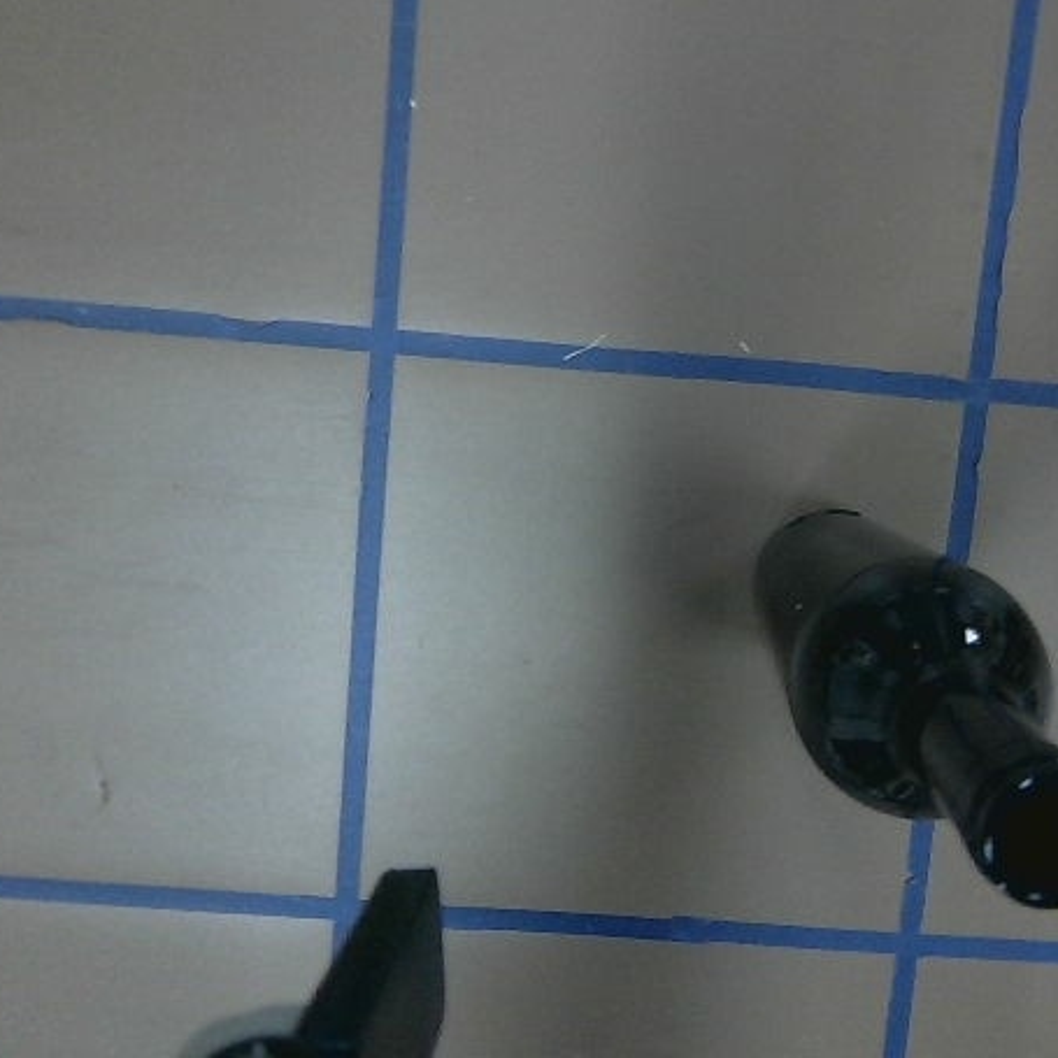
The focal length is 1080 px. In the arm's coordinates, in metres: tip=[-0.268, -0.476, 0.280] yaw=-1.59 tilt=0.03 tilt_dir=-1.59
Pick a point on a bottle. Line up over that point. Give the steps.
Bottle: pixel (912, 661)
Going straight down, the gripper lands at: (688, 569)
Error right in the image ≈ 0.051 m
Error up in the image ≈ 0.004 m
Image right, in the arm's axes = (cos(yaw), sin(yaw)) = (cos(-1.59), sin(-1.59)) = (-0.019, -1.000)
Image up, in the arm's axes = (-sin(yaw), cos(yaw)) = (1.000, -0.019)
Move = error right × image right + error up × image up = 0.051 × (-0.019, -1.000) + 0.004 × (1.000, -0.019) = (0.003, -0.051) m
Goal = tip + move = (-0.268, -0.476) + (0.003, -0.051) = (-0.265, -0.527) m
Distance to move = √(0.003² + (-0.051)²) = 0.051 m
Lined up already (within 0.02 m)? 0.051 ≥ 0.02, so no
